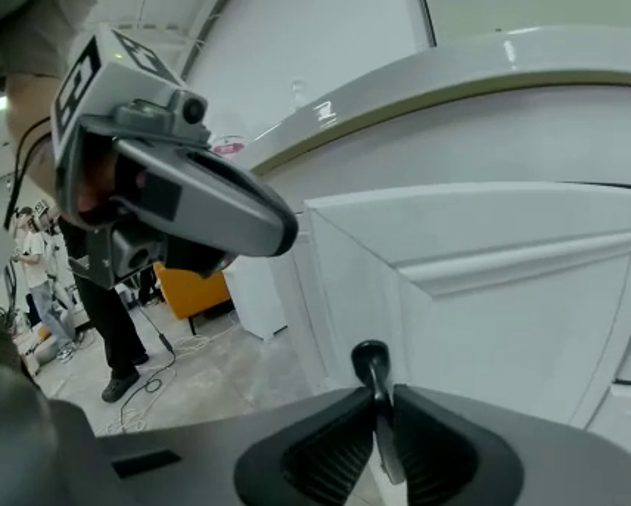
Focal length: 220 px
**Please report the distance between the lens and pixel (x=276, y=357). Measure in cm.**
109 cm

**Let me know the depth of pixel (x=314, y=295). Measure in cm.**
47 cm

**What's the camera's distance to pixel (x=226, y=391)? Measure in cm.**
95 cm

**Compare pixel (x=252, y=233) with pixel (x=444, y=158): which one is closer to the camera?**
Pixel (x=252, y=233)

